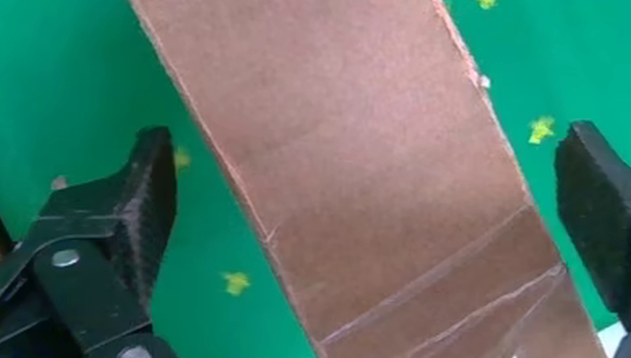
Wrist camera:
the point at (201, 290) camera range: 36.0 centimetres
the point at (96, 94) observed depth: 32.9 centimetres
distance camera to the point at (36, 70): 32.1 centimetres
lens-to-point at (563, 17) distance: 37.1 centimetres
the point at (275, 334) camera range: 37.3 centimetres
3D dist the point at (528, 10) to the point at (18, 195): 27.2 centimetres
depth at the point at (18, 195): 33.1 centimetres
